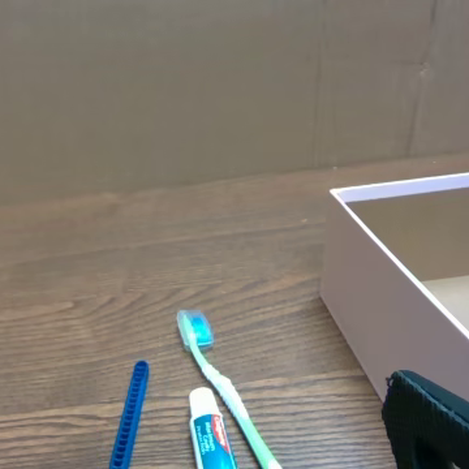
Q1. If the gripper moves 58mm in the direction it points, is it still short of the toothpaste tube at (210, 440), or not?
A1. yes

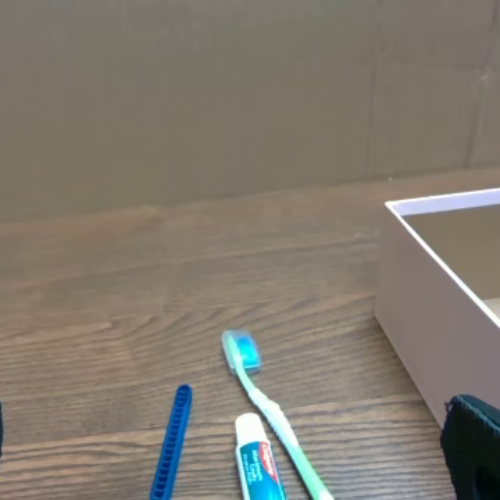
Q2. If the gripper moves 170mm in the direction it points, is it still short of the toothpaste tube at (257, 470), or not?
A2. no

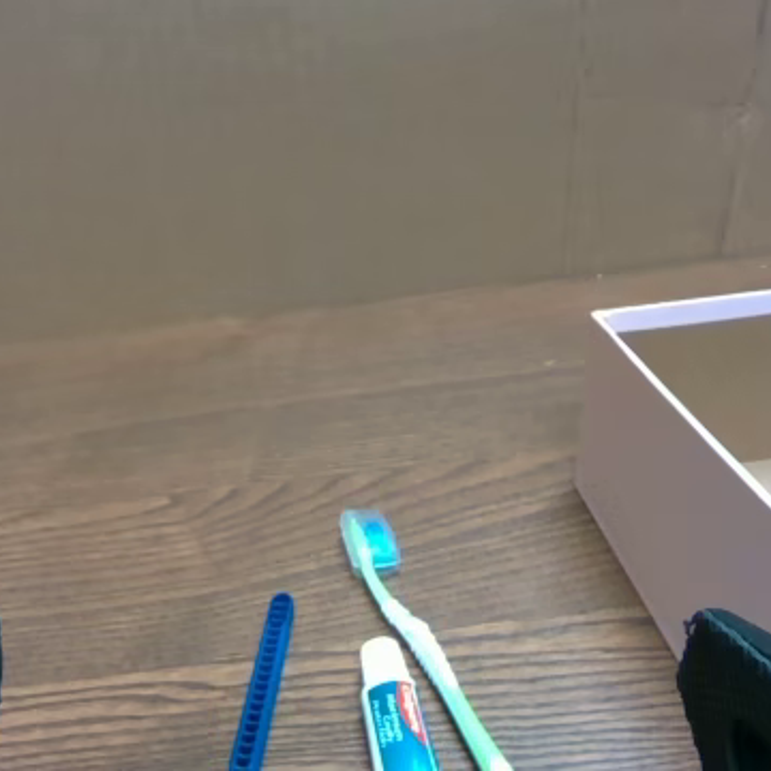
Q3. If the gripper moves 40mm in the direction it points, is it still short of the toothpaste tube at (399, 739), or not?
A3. yes

